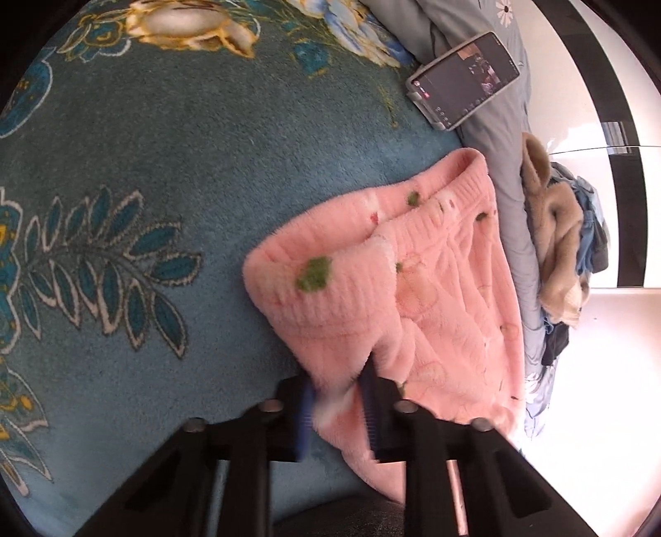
Q1. Say how far the point at x=255, y=477 is from the point at x=442, y=211. I need it in centimetres.
A1. Approximately 20cm.

Q2. Please report how much more distance separates the camera from the point at x=438, y=247 than from the point at x=255, y=477. I need it in centimetres.
A2. Approximately 13cm.

Q3. Tell which is farther away: the point at x=442, y=211 or the point at x=192, y=226.
A3. The point at x=442, y=211.

Q4. please estimate depth for the point at x=545, y=343
I need it in centimetres.
A4. Approximately 46cm.

Q5. How far is the point at x=412, y=89 from me, looking through this camera in centimetres?
A5. Approximately 19cm.

Q6. Let me check the distance from the point at x=246, y=382 to the point at x=412, y=89. I need it in centimetres.
A6. Approximately 29cm.

Q7. Tell me how far into the scene the point at x=246, y=382 sits, measured from the camera. I need it in centimetres.
A7. Approximately 11cm.

Q8. I want to know how far the point at x=438, y=247 is from the point at x=192, y=226. I need it in centimetres.
A8. Approximately 16cm.

